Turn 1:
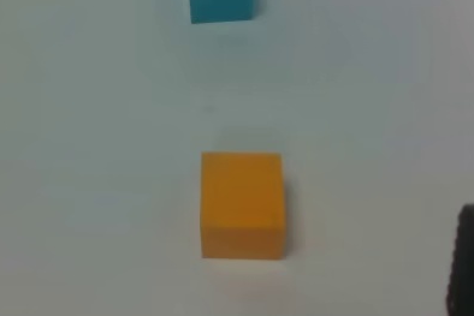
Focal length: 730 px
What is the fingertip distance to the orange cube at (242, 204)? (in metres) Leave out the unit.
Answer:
0.233
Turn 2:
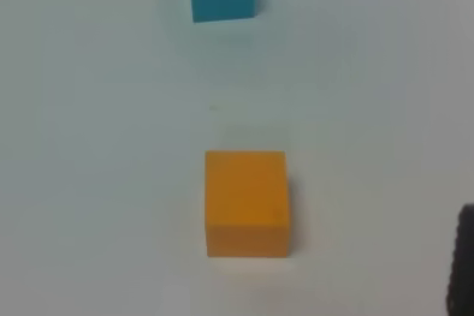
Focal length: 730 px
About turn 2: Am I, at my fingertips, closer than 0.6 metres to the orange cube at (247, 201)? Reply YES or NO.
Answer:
YES
